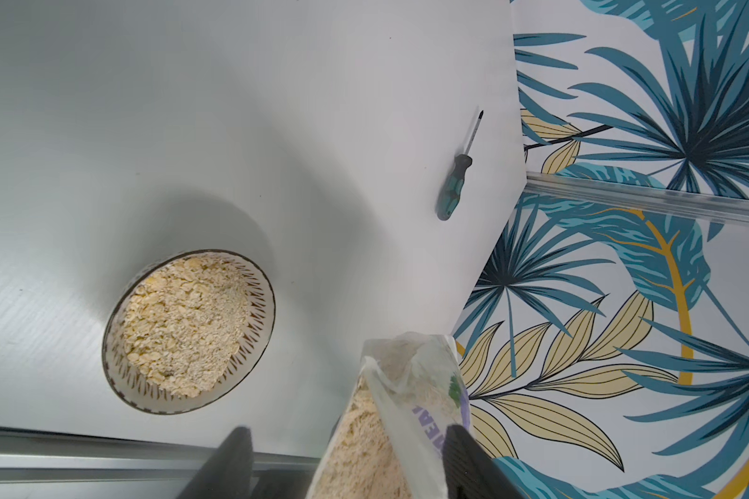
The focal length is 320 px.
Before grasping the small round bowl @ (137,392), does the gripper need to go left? yes
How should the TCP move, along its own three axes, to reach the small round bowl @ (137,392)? left 136 millimetres / down 79 millimetres / forward 86 millimetres
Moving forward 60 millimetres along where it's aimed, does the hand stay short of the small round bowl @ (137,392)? yes
